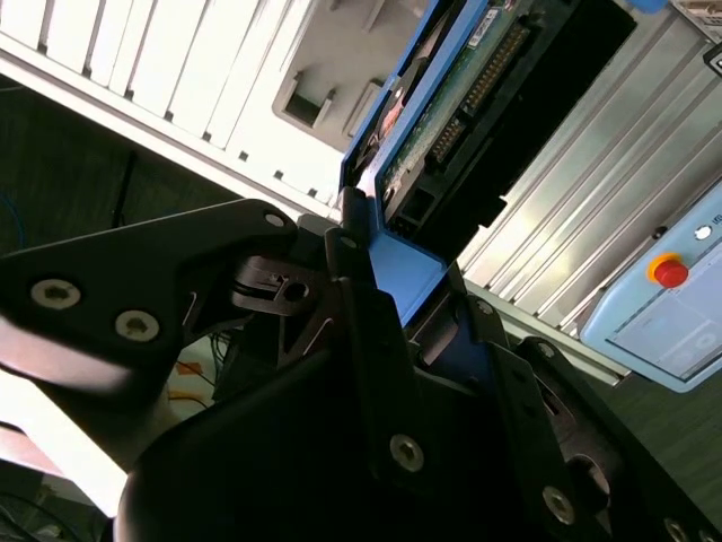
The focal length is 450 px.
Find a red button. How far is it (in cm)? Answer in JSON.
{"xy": [668, 272], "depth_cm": 45.7}
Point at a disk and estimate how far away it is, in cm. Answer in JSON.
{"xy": [446, 107], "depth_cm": 13.2}
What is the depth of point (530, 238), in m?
0.507
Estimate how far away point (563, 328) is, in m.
0.571
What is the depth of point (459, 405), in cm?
9.0
